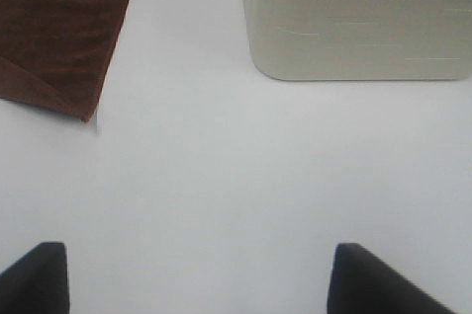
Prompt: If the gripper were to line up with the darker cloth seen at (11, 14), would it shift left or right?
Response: left

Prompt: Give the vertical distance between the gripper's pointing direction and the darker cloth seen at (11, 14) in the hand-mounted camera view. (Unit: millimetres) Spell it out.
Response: twenty-four millimetres up

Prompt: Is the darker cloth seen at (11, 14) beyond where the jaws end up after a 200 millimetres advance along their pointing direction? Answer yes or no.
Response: yes

